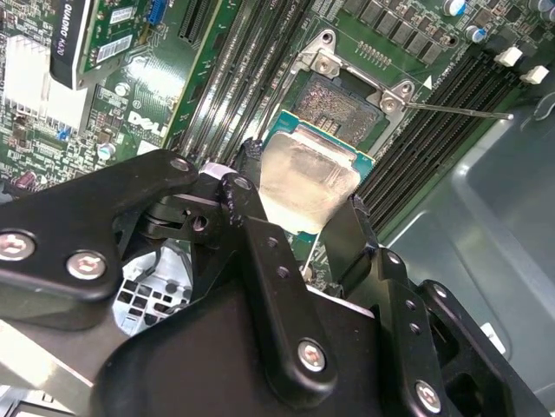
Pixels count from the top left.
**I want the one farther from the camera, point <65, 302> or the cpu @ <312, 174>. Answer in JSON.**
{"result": "cpu @ <312, 174>"}

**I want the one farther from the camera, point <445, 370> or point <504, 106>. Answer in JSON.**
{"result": "point <504, 106>"}

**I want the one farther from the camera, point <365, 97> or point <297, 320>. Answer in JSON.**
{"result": "point <365, 97>"}

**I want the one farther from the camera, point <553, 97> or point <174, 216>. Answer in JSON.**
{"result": "point <553, 97>"}

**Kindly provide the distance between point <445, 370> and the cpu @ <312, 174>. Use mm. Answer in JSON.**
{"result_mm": 81}

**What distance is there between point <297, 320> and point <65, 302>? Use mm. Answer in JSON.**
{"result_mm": 41}

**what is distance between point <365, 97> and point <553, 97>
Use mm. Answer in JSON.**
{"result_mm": 99}

